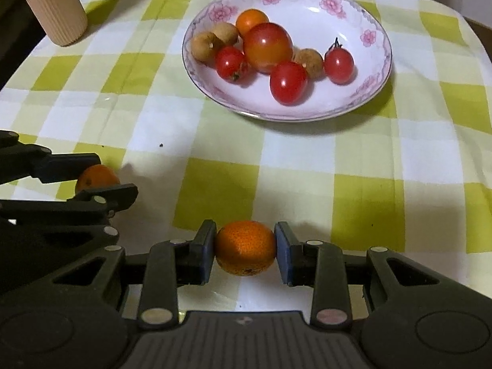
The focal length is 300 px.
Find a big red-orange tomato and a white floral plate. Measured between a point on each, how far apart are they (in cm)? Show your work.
Big red-orange tomato: pixel (267, 46), depth ≈ 22.7 cm
White floral plate: pixel (333, 98), depth ≈ 23.4 cm
Difference across the image ≈ 6.7 cm
Depth difference = 23.4 − 22.7 = 0.7 cm
Distance = √(difference across the image² + depth difference²) = √(6.7² + 0.7²) = 6.7 cm
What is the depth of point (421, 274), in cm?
7.0
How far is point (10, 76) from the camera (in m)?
0.32
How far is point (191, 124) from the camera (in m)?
0.25
